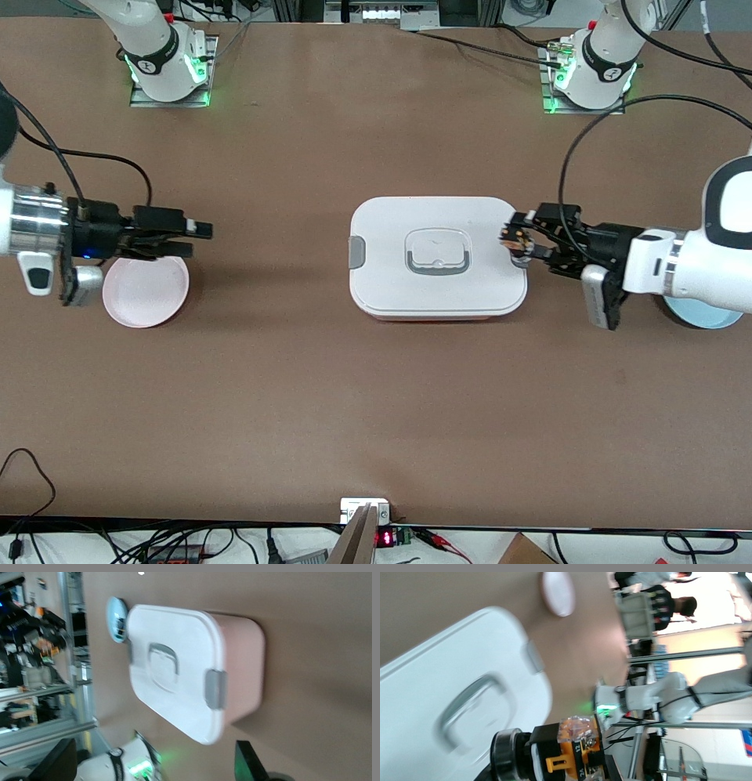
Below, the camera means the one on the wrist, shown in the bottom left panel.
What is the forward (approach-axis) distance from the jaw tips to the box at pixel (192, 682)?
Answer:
0.302m
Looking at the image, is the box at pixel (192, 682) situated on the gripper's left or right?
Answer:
Right
